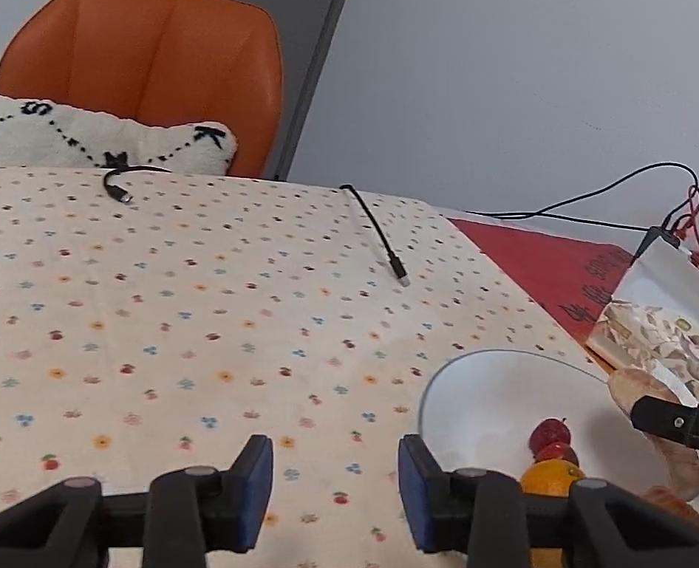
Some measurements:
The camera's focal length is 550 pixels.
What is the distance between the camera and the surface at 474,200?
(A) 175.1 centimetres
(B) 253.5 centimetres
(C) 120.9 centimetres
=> C
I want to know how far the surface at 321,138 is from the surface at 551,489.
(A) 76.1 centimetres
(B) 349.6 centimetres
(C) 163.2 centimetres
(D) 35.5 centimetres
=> C
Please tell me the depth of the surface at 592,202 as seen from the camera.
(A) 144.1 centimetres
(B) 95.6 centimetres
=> B
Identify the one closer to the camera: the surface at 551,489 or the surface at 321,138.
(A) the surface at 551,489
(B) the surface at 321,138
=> A
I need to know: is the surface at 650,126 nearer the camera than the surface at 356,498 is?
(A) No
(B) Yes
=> A
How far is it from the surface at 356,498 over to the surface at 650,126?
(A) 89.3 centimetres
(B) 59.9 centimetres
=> A
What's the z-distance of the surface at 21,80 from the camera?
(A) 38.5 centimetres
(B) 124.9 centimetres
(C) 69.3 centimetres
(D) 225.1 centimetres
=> C
